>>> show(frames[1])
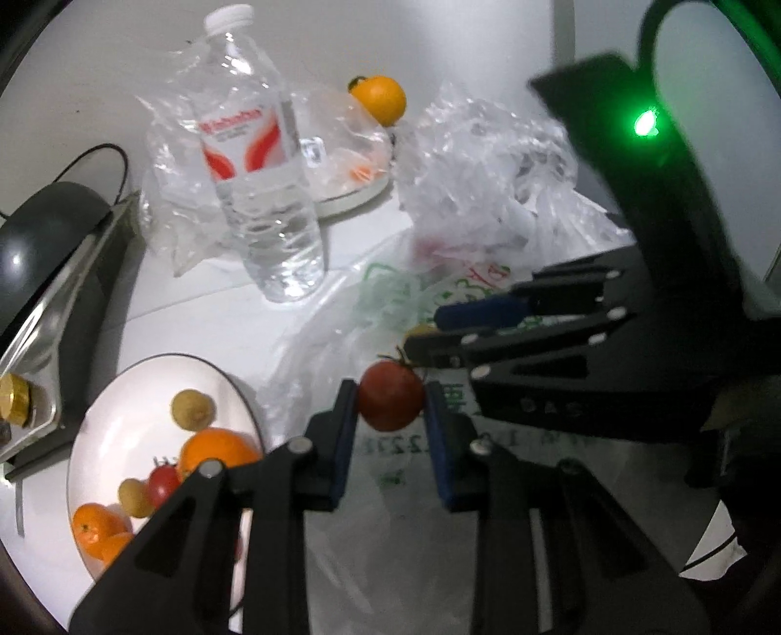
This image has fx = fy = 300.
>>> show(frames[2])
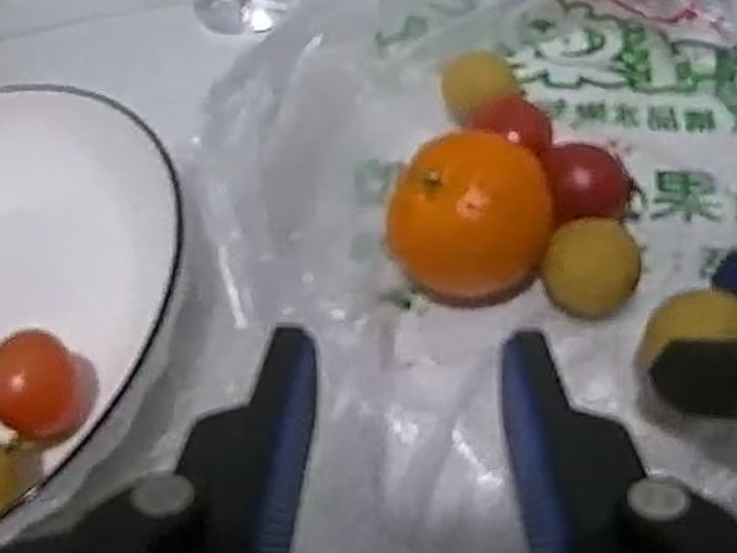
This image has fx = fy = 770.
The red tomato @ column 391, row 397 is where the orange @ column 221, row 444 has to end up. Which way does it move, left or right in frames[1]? right
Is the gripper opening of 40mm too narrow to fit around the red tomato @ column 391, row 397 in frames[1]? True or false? False.
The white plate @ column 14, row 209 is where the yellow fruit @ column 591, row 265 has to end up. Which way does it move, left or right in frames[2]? left
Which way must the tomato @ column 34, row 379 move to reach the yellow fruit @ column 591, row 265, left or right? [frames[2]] right
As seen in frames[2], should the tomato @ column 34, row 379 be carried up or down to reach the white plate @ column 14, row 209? up
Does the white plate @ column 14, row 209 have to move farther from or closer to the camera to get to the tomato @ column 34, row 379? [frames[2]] closer
